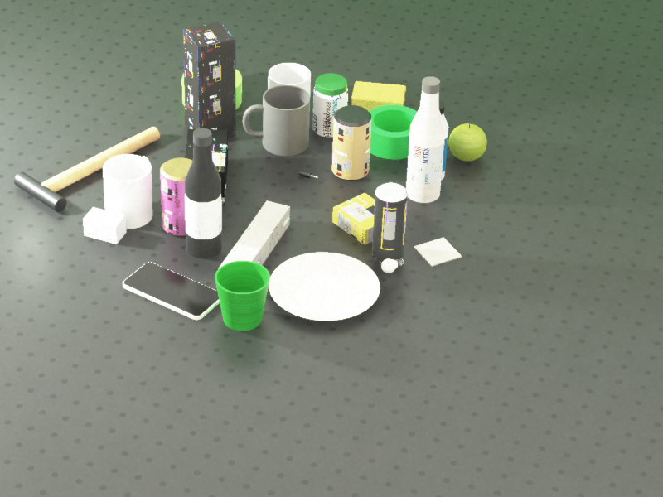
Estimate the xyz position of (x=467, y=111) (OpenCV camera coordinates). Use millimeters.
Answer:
(257, -258, 3429)

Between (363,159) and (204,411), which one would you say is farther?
(363,159)

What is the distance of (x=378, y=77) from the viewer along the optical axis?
351.7 centimetres

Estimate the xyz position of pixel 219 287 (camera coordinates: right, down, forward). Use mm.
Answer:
(-175, 60, 2845)

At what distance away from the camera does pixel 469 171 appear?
326.8 centimetres

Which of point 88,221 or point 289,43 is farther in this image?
point 289,43

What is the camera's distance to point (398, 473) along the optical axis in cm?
264.3

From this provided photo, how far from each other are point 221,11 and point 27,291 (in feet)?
3.185

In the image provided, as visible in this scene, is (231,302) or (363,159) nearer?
(231,302)

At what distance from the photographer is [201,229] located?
3002 mm

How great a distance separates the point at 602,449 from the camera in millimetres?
2696

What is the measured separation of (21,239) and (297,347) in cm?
53.7

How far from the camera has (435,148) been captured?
122.92 inches

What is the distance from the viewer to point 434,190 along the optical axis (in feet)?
10.425

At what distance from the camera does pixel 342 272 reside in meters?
3.009

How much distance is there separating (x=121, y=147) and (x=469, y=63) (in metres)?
0.741

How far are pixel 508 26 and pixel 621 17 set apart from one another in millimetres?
241
